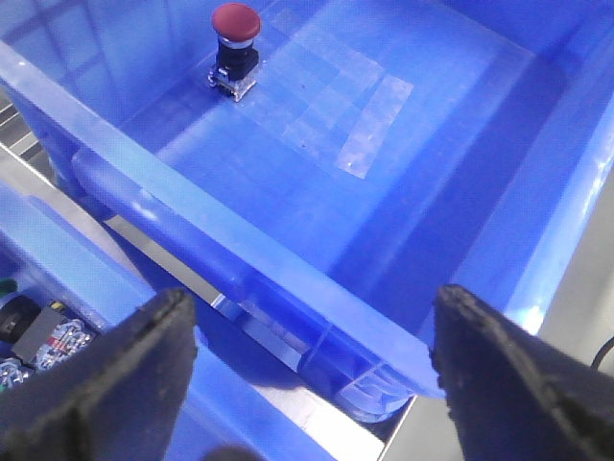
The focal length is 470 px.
distance from camera to the spot at [444, 306] ... 10.5 centimeters
distance from camera to the spot at [267, 18] ... 49.4 centimeters
closer to viewer the spot at [596, 408] vs the spot at [286, 307] ... the spot at [596, 408]
estimated depth of the spot at [77, 269] ... 18.5 centimeters
